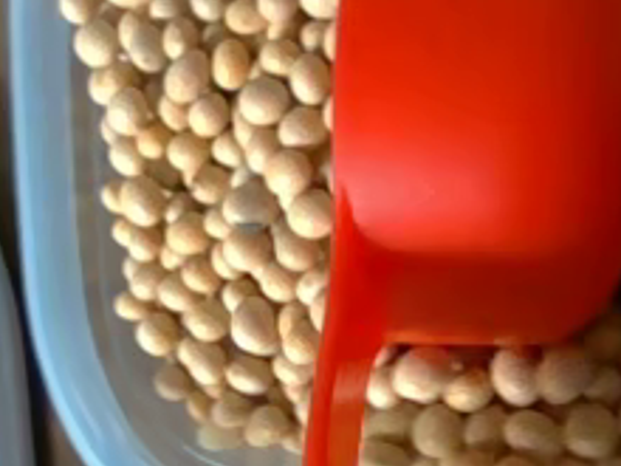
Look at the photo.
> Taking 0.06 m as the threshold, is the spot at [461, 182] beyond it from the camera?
yes
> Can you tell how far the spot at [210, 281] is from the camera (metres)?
0.143 m
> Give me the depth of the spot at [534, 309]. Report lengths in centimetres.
10.0 cm
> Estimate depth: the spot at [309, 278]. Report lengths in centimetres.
13.2 cm
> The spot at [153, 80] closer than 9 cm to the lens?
no
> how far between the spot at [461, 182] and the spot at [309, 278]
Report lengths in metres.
0.043 m
